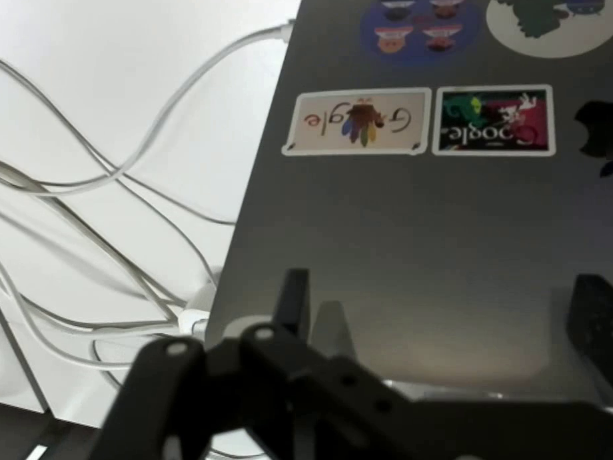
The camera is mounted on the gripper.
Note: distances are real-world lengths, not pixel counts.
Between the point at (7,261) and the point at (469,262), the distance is 483 mm.
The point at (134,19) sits 329 mm from the camera.
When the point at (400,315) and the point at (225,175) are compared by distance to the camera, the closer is the point at (400,315).
